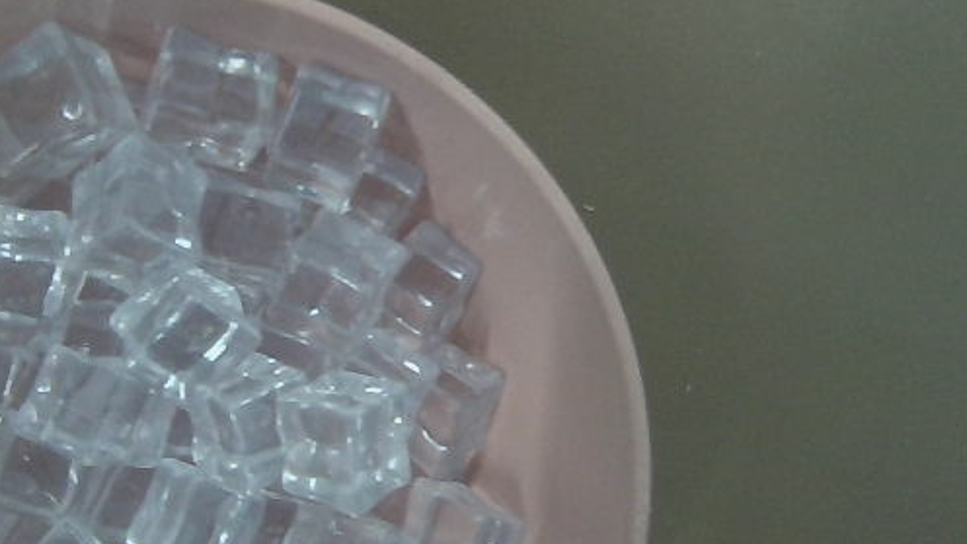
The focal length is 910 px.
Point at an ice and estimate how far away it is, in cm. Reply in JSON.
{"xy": [211, 90], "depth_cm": 18.6}
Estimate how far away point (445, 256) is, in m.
0.22
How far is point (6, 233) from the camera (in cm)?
18.6
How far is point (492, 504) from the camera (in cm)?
23.0
